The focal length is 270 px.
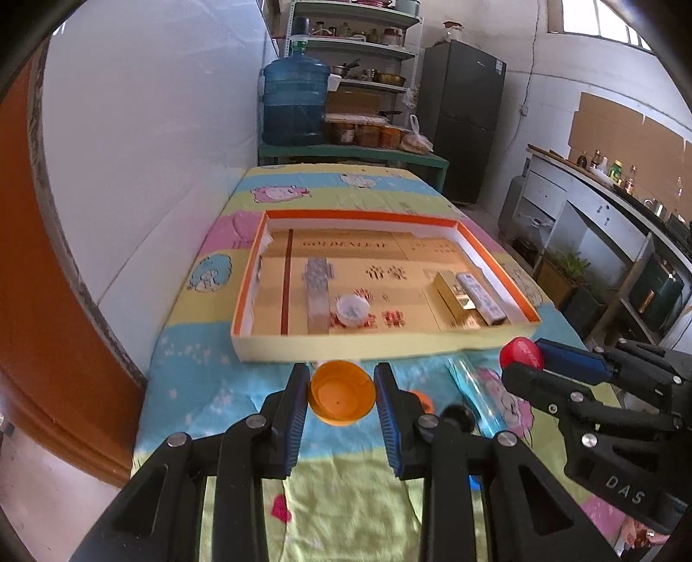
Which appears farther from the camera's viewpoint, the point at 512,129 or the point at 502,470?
the point at 512,129

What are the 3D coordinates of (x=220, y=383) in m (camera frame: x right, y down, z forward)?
(-0.095, 0.063, 0.185)

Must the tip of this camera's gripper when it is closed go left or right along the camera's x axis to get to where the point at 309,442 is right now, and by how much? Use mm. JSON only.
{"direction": "left", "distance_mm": 22}

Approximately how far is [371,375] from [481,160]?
93.84 inches

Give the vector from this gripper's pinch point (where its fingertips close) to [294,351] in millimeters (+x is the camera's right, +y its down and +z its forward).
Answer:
(-36, 3, 66)

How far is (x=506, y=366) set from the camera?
0.401 feet

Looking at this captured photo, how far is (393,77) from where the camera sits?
145.4 cm

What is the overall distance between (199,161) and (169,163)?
0.103 meters

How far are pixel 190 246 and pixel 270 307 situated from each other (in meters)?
0.165

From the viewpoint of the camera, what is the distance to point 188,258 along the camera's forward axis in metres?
0.297

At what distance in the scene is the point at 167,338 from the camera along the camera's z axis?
0.208 meters

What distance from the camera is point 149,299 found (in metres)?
0.204

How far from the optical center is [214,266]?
0.294 metres

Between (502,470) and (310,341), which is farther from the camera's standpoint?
(310,341)

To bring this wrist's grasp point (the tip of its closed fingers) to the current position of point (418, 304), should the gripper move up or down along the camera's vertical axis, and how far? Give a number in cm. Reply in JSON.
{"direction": "up", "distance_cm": 3.2}

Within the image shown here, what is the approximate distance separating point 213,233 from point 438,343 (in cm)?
34.1

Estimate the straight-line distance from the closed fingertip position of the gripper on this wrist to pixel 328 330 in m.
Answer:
0.105

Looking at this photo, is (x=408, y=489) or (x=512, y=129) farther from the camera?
(x=512, y=129)

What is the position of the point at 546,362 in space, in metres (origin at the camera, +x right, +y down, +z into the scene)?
(0.128, 0.038, 0.127)

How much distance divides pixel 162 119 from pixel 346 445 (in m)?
0.349

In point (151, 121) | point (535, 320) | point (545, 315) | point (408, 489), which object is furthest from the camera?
point (545, 315)

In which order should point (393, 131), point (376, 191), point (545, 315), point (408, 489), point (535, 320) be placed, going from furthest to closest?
point (393, 131)
point (376, 191)
point (545, 315)
point (535, 320)
point (408, 489)

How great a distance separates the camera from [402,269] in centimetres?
30.8

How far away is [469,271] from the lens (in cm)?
32.7

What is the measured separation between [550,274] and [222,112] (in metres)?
1.502

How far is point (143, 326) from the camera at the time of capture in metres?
0.191

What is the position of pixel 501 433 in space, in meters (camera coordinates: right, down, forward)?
(0.050, 0.042, 0.066)
